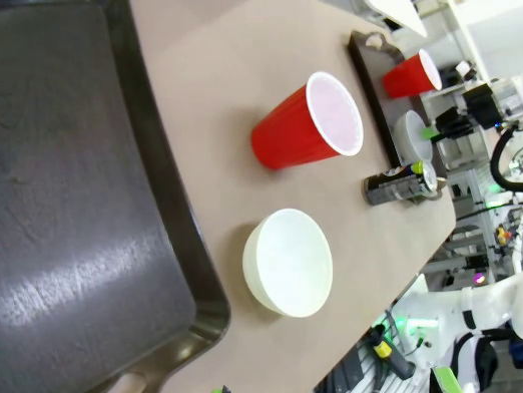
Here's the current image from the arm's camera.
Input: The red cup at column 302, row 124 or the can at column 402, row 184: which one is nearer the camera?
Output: the red cup
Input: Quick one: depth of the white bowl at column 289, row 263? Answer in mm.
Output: I'd say 373 millimetres.
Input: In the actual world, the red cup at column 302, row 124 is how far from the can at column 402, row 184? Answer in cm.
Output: roughly 24.7 centimetres
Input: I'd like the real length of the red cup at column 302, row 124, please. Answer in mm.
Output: 126 millimetres end to end.
